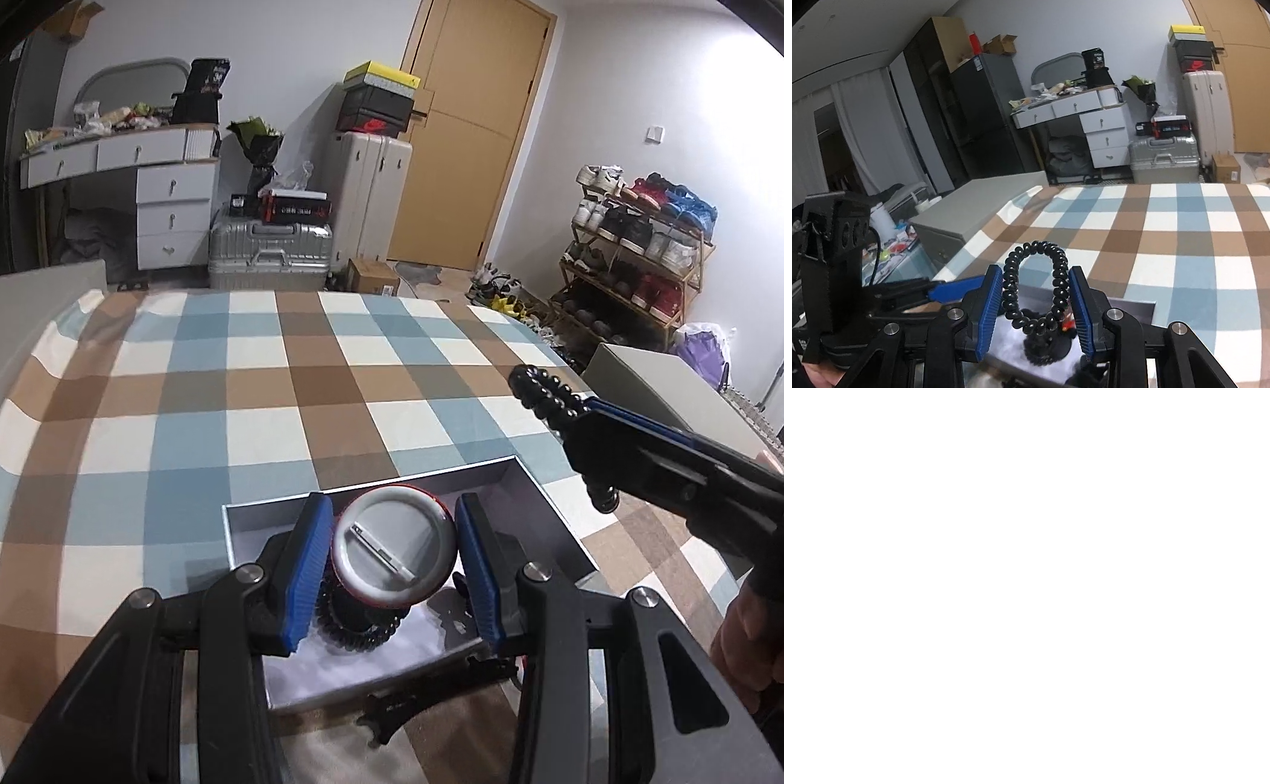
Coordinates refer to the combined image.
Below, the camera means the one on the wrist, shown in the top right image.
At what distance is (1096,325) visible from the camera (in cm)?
6.7

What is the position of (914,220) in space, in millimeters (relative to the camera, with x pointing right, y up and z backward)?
(-441, -90, -745)

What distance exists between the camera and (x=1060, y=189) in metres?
0.653

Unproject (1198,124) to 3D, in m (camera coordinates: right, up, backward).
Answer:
(1.109, 0.496, -1.112)

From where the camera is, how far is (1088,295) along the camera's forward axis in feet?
0.279

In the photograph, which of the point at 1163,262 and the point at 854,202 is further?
the point at 1163,262

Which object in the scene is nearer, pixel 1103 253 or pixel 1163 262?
pixel 1163 262

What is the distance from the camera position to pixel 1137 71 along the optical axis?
1568 mm

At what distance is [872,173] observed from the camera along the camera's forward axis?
255.9cm

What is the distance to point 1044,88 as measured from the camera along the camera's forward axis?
1.764 m

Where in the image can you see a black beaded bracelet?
(1035, 281)

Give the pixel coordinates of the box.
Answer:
[1132,310]

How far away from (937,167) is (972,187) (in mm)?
2359

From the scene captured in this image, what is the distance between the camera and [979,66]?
1.777 meters

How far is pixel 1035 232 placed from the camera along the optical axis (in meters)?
0.472

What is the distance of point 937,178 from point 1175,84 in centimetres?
312.8

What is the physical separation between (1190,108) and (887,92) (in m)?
3.754

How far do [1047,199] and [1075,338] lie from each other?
1.377 feet

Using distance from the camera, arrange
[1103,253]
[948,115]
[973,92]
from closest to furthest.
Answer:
[1103,253], [973,92], [948,115]
